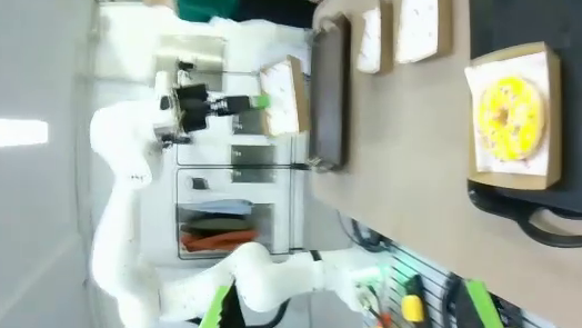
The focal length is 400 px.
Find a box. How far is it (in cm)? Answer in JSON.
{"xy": [281, 80], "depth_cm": 72.6}
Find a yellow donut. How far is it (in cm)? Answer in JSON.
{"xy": [511, 109], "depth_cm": 39.7}
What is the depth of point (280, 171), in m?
4.417
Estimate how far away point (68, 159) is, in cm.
313.0
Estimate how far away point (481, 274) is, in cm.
50.5
